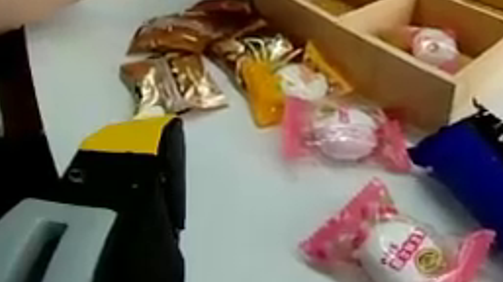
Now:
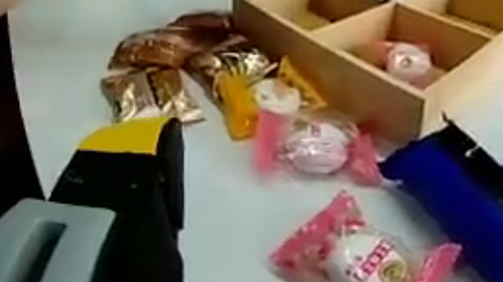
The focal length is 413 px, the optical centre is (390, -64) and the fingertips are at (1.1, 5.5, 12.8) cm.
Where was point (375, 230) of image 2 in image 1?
[408, 217]
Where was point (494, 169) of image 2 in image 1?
out of view
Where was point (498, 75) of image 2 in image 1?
out of view
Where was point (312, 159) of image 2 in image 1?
[340, 146]
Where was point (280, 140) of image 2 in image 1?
[308, 126]
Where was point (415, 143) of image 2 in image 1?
[446, 129]
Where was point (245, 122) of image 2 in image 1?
[271, 108]
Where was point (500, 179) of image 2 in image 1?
out of view
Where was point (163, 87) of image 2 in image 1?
[184, 72]
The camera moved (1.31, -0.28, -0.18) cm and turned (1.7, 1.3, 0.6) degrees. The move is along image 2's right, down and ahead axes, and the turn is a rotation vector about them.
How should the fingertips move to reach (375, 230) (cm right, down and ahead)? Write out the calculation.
In image 1: (408, 217)
Lens distortion: too large to triangulate
Estimated depth ≈ 15.4 cm
Right of the camera ≈ -0.7 cm
Down from the camera ≈ 13.5 cm
From the fingertips = (right, down, depth) − fingertips = (-0.7, 13.5, 15.4) − (1.1, 5.5, 12.8) = (-1.8, 8.0, 2.6) cm
Would the fingertips close on that exact spot? no
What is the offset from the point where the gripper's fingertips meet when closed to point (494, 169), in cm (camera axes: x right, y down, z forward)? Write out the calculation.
In image 1: out of view, so can't triangulate
Estimated depth ≈ 16.3 cm
Right of the camera ≈ 4.8 cm
Down from the camera ≈ 10.7 cm
From the fingertips = (right, down, depth) − fingertips = (4.8, 10.7, 16.3) − (1.1, 5.5, 12.8) = (3.7, 5.2, 3.5) cm
Would the fingertips close on that exact spot? no
